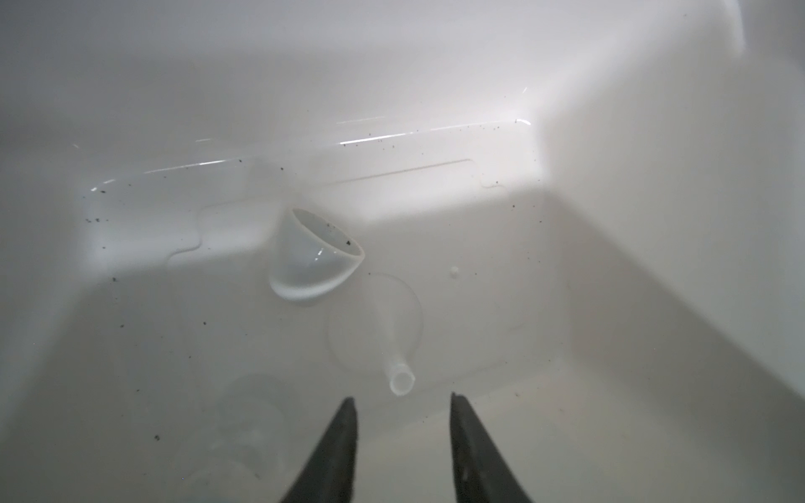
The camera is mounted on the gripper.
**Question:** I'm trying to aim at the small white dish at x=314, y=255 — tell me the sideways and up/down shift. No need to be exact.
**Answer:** Left: 0.04 meters, then up: 0.03 meters.

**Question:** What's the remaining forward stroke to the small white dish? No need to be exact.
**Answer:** 0.06 meters.

